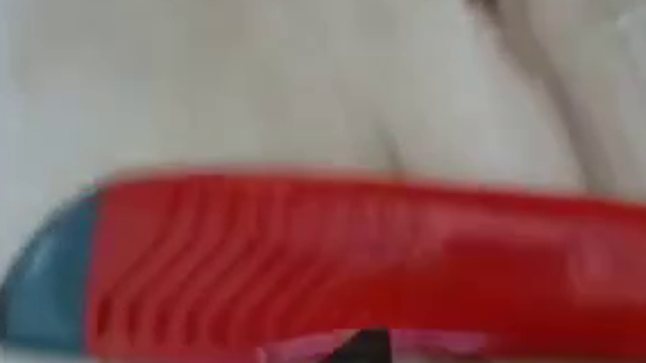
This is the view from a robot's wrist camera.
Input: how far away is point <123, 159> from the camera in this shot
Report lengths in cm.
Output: about 15.3 cm
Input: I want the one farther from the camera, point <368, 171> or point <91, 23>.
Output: point <91, 23>
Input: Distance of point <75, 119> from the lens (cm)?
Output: about 15.7 cm
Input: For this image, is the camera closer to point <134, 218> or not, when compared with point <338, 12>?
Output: yes
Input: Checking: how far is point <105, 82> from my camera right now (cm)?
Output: about 15.7 cm
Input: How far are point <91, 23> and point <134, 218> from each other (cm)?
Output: about 5.7 cm
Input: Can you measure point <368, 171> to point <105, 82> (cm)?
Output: about 5.6 cm
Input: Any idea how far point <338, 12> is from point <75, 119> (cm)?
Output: about 5.5 cm
